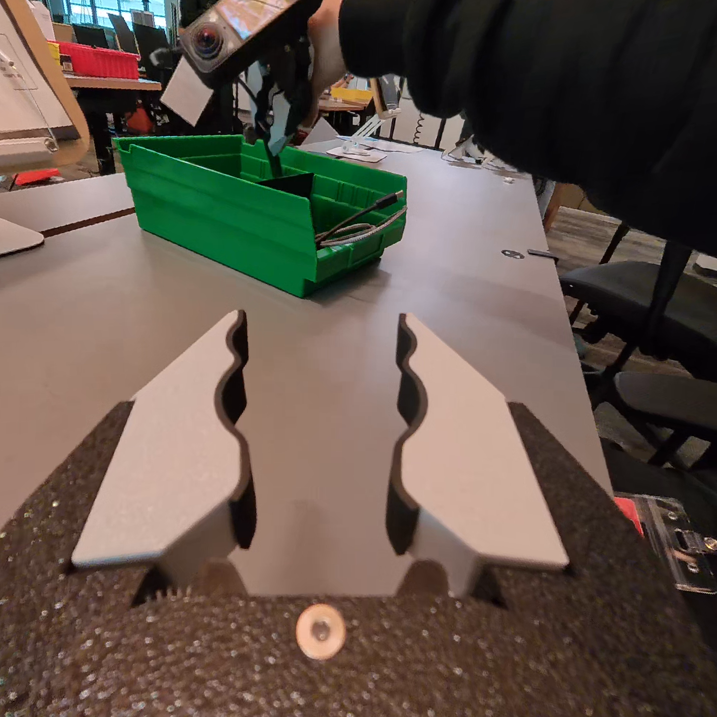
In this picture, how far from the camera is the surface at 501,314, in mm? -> The distance from the camera to the surface at 501,314 is 466 millimeters.
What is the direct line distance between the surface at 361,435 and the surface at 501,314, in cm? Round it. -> A string stretched from the surface at 361,435 to the surface at 501,314 would measure 27 centimeters.
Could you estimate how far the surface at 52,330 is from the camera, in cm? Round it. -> Looking through the camera, the surface at 52,330 is about 30 centimeters away.
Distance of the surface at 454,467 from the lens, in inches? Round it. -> The surface at 454,467 has a depth from the camera of 3 inches.
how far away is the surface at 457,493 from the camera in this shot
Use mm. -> The surface at 457,493 has a depth from the camera of 74 millimeters.
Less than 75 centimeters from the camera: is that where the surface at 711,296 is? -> Nope.
